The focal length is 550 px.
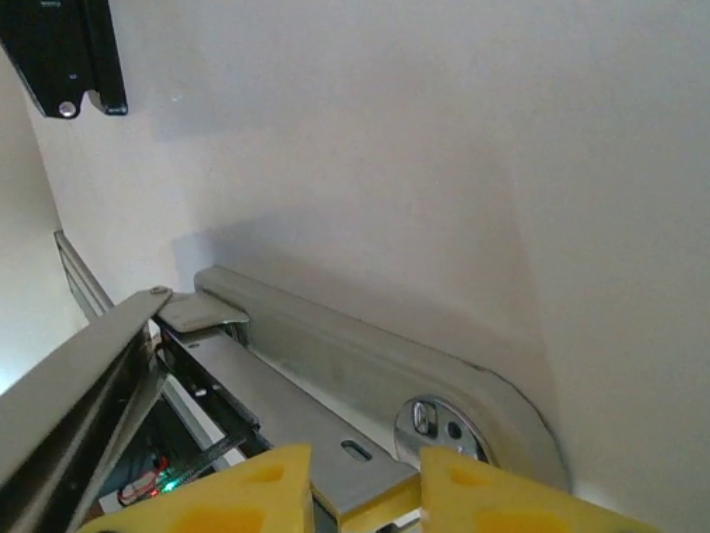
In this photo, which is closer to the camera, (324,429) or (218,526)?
(218,526)

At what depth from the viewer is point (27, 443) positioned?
13.0 cm

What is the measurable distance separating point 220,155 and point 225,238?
31 millimetres

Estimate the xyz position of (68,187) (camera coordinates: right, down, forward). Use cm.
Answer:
(-22.8, -6.3, 44.0)

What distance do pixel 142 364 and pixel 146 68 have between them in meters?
0.110

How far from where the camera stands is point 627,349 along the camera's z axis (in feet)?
0.251

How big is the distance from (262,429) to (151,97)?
149 mm

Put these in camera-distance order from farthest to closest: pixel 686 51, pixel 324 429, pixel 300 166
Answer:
pixel 300 166
pixel 324 429
pixel 686 51

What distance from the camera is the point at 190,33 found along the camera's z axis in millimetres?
165

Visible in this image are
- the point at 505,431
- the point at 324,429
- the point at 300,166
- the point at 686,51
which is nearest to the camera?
the point at 686,51

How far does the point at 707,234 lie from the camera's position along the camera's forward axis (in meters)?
0.064

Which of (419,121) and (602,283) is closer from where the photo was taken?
(602,283)

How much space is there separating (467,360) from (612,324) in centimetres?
3.4

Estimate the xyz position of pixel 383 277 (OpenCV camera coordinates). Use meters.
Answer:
(0.006, 0.002, 0.121)

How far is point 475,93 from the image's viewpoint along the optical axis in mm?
85

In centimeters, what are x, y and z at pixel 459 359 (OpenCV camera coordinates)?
(2.0, 1.8, 10.7)

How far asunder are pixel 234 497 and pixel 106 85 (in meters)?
0.213

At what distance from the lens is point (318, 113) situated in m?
0.122

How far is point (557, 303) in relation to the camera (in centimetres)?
8.4

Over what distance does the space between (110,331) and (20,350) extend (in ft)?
1.859

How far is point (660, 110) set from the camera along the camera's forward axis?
0.210 feet

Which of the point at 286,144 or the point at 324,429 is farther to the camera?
the point at 286,144

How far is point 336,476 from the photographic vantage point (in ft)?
0.321
